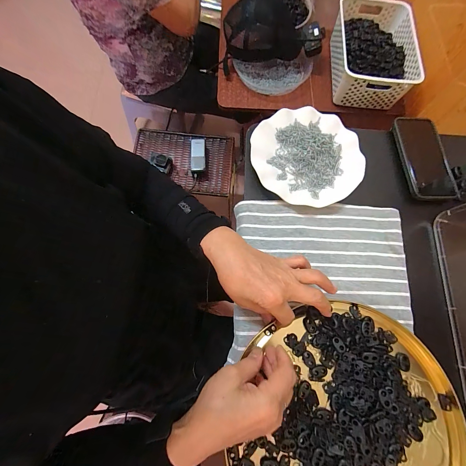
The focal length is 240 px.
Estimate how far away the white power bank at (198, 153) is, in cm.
86.2
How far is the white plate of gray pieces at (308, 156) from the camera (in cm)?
40.9
